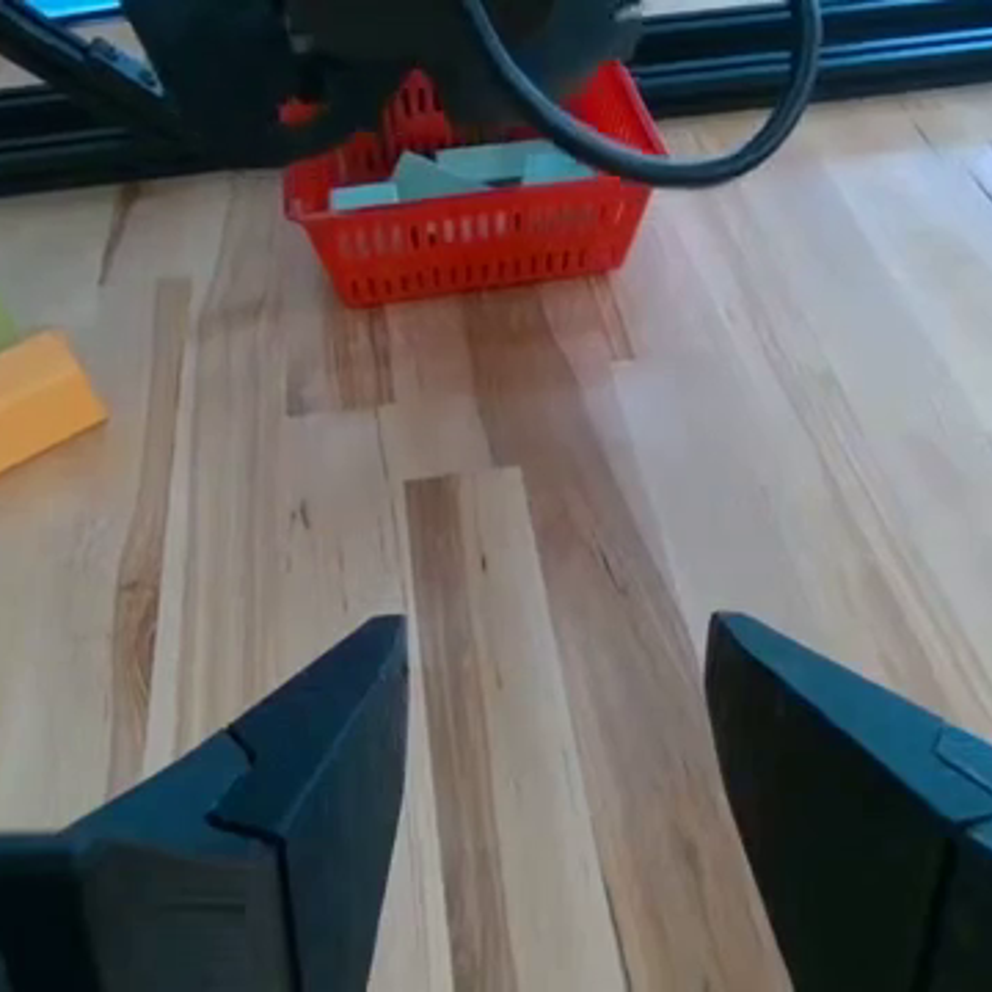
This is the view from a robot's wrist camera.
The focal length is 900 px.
(1) From the camera's view, which side of the gripper, right or left, is the same side the orange block at pixel <15, 403> is on?
Solution: left
(2) If the image is split into two equal columns numbered 0 and 1 from the right, which holds the orange block at pixel <15, 403>, column 1 or column 0?
Solution: column 1
